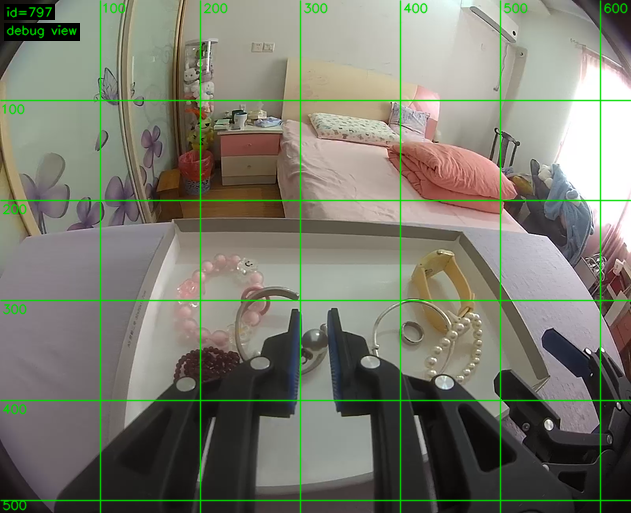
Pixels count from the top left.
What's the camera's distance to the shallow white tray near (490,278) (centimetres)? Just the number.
21.5

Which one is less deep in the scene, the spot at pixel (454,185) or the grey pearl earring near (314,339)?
grey pearl earring near (314,339)

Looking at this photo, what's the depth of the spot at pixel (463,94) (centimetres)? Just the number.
177.8

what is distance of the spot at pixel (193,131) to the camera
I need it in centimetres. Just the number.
151.5

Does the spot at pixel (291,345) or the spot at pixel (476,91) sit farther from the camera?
spot at pixel (476,91)

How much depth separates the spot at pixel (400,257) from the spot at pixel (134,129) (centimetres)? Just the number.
64.7

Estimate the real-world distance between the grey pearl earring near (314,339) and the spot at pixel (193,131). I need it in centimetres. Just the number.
196.0

